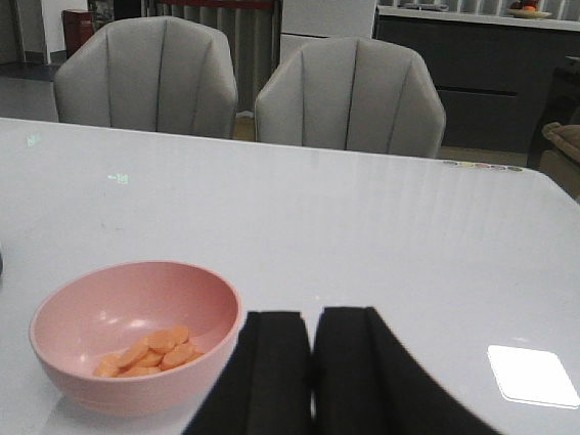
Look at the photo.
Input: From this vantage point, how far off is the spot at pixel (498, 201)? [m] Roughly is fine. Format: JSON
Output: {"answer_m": 0.73}
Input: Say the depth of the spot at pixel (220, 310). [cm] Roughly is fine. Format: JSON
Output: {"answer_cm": 39}
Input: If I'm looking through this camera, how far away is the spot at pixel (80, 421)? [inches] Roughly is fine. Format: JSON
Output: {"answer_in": 13}
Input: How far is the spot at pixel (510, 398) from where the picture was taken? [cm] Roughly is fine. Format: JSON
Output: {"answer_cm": 37}
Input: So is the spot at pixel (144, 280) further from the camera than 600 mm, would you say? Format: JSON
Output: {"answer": false}
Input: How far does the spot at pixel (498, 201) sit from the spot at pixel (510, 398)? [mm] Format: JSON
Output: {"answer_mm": 415}
